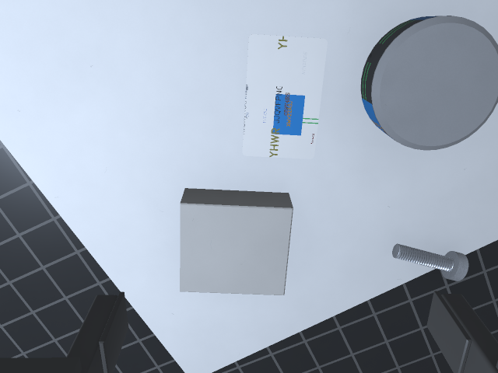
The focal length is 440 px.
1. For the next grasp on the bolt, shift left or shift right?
Right.
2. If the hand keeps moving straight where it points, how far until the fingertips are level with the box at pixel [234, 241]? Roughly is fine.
7 inches.
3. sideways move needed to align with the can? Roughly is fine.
Right by 4 inches.
